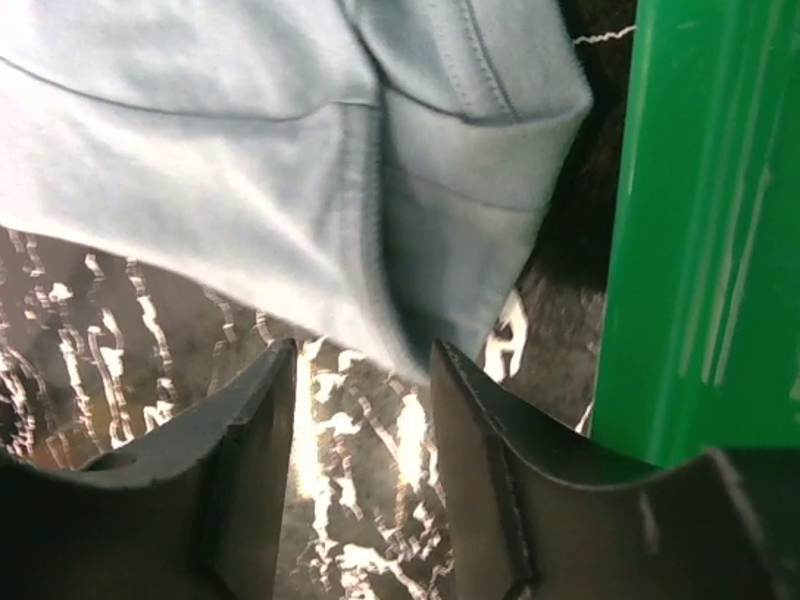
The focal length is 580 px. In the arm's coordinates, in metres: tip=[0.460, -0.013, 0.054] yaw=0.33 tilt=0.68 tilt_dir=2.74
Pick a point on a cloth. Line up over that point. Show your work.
Cloth: pixel (315, 116)
Going straight down, the gripper lands at: (424, 296)
Error right in the picture ~ -0.036 m
Error up in the picture ~ 0.052 m
Picture right, in the arm's axes = (cos(yaw), sin(yaw)) = (cos(0.33), sin(0.33)) = (0.946, 0.324)
Picture up, in the arm's axes = (-sin(yaw), cos(yaw)) = (-0.324, 0.946)
Move = error right * picture right + error up * picture up = -0.036 * (0.946, 0.324) + 0.052 * (-0.324, 0.946) = (-0.051, 0.038) m
New position = tip + move = (0.460, -0.013) + (-0.051, 0.038) = (0.409, 0.025) m
Length of the move = sqrt((-0.051)**2 + 0.038**2) = 0.064 m
Lined up before moving (within 0.02 m)? 0.064 >= 0.02, so no
